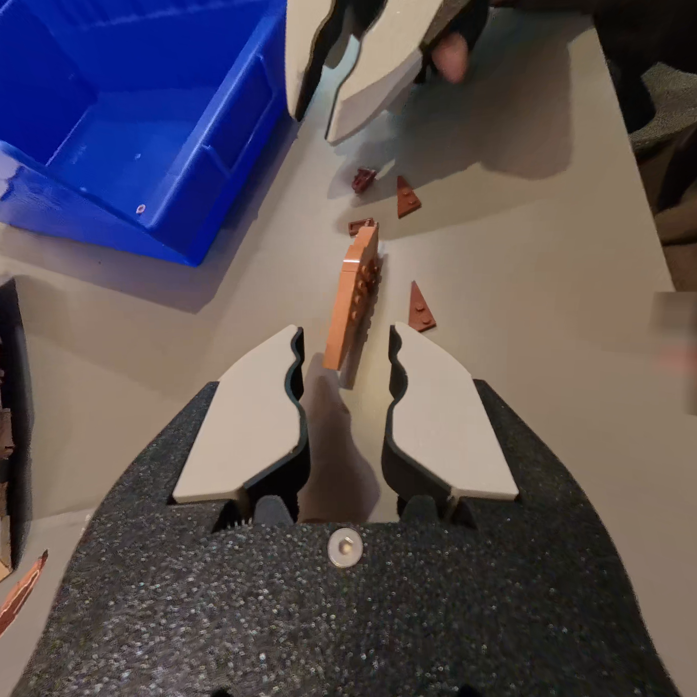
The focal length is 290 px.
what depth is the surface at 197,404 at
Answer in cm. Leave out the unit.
8.4
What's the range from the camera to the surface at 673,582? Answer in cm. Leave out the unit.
10.1
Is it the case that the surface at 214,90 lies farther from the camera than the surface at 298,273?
Yep.
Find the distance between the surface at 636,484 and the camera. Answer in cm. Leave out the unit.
11.2
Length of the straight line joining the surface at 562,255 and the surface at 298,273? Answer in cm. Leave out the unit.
14.4
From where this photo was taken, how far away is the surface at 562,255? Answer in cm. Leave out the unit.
14.7
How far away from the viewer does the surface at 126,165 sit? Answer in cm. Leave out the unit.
27.0
